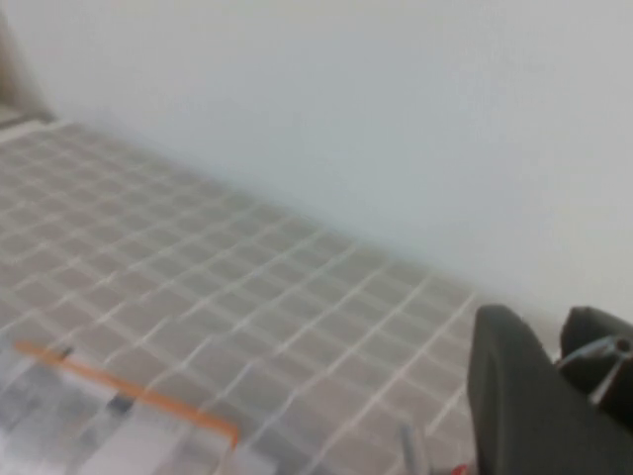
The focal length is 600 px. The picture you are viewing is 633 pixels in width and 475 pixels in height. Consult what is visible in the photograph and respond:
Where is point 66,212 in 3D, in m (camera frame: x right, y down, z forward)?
(-0.273, -0.036, 0.681)

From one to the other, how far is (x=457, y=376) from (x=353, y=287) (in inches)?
5.62

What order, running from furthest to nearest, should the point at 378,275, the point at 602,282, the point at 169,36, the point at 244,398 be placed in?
the point at 169,36 > the point at 378,275 > the point at 602,282 > the point at 244,398

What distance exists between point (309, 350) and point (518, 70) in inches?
11.27

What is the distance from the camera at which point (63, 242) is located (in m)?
0.63

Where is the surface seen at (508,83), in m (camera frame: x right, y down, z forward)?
(0.161, -0.130, 0.485)

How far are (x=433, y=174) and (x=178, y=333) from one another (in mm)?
283

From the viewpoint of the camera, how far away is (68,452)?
1.191ft

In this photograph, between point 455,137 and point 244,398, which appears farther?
point 455,137

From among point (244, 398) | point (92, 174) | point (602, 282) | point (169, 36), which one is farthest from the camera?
point (92, 174)

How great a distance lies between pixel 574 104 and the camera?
465 millimetres

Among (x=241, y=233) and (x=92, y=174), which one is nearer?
(x=241, y=233)

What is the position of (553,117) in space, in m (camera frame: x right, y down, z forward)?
(0.195, -0.101, 0.480)

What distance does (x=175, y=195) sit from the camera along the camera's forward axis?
737 millimetres

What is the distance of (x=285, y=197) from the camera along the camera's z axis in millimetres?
722

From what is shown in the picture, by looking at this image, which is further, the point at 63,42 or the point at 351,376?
the point at 63,42

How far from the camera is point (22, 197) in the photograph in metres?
0.70

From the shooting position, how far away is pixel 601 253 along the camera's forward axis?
52.3 cm

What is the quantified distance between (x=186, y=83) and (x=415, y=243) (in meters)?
0.34

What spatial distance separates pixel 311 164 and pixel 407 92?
0.524 feet

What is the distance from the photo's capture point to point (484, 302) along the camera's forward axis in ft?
1.97

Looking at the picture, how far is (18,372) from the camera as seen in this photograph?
0.41 metres

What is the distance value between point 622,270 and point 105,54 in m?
0.66
